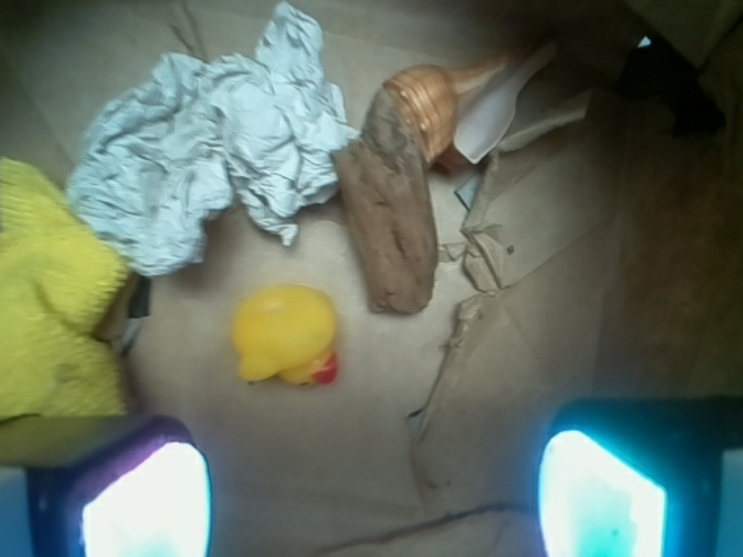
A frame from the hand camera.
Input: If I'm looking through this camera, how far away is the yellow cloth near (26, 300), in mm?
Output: 100mm
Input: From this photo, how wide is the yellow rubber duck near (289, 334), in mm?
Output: 31mm
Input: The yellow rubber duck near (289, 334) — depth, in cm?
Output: 12.2cm
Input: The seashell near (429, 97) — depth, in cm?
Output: 11.4cm
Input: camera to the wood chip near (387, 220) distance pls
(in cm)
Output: 11.2cm
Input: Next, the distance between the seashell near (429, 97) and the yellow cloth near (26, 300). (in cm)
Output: 11.4cm
